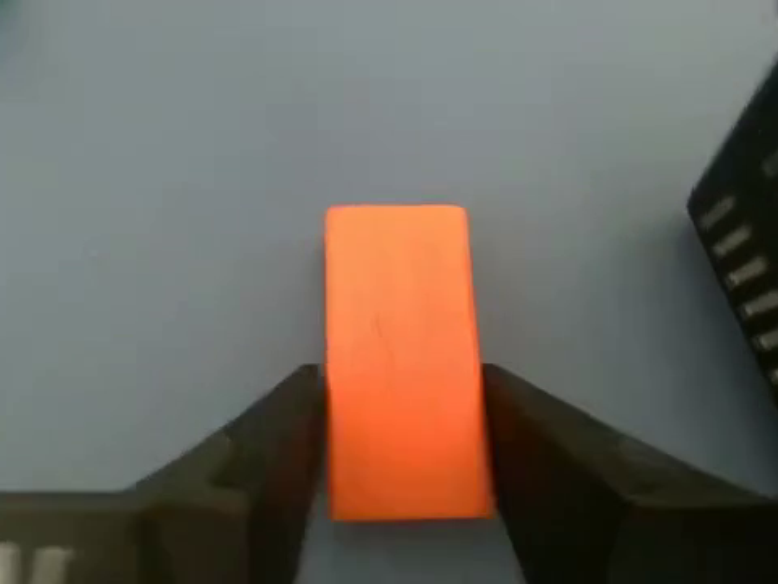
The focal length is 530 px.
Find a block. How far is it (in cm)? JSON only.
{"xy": [402, 354], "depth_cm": 9.8}
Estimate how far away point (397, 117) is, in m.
0.14
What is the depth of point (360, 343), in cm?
9.9
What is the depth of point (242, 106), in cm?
13.9
